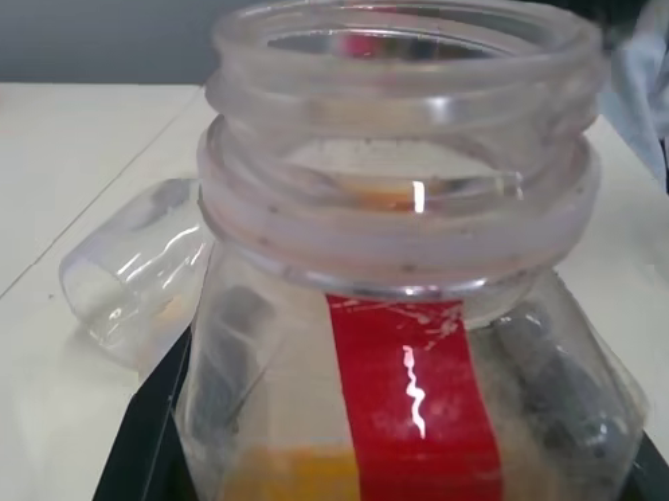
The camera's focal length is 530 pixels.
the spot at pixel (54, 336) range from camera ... 26.1 cm
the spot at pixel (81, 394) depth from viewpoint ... 23.1 cm
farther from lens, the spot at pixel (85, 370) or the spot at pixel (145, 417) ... The spot at pixel (85, 370)
